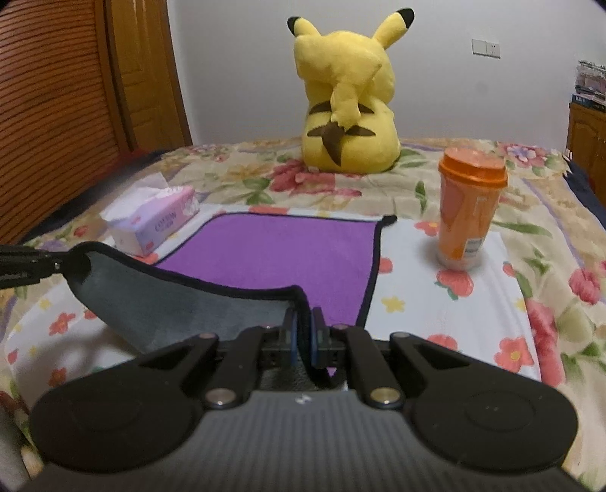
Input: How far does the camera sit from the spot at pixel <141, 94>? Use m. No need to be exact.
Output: about 1.35 metres
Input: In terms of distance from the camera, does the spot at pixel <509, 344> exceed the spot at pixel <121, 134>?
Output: no
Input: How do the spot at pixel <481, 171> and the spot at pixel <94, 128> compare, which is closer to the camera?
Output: the spot at pixel <481, 171>
